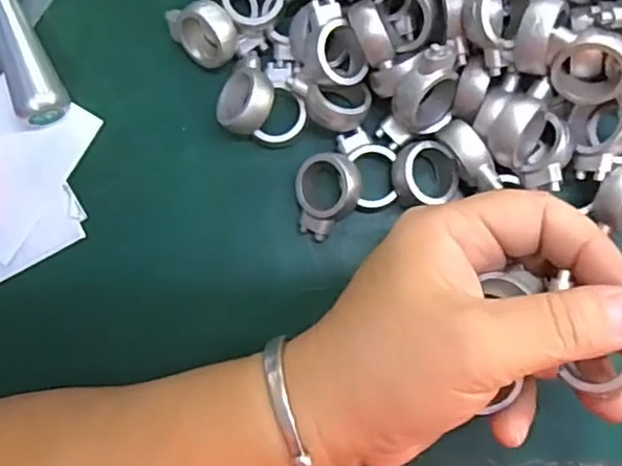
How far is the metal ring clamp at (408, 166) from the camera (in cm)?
25.1
